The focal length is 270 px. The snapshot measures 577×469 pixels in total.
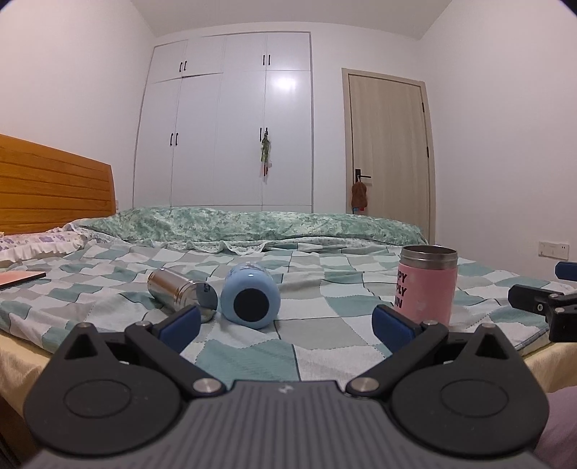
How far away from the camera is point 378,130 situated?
7.739ft

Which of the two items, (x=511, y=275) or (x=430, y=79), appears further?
(x=430, y=79)

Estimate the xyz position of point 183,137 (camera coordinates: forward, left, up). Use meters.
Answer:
(2.330, 1.013, 0.989)

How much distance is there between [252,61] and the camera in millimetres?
2276

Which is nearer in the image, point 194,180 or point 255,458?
point 255,458

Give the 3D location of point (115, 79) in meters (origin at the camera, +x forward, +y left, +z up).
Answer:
(1.728, 1.558, 1.446)

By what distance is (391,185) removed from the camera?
7.876ft

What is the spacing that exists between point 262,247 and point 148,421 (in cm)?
106.1

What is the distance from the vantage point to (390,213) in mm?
2419

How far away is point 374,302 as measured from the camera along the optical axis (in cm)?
47.2

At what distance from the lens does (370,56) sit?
229.3cm

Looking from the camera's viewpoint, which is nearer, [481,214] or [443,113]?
[481,214]

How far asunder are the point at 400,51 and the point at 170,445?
11.061ft

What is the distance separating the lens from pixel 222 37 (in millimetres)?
2241

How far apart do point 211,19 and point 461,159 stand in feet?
9.526

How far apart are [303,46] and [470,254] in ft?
8.394

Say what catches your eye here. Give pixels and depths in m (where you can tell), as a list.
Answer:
- steel cup (180, 289): 0.361 m
- green quilt (252, 224): 1.253 m
- light blue cup (251, 296): 0.349 m
- flat reddish book (20, 278)
- checked bedspread (325, 307): 0.453 m
- wooden headboard (54, 184)

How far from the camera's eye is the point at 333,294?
0.527 meters
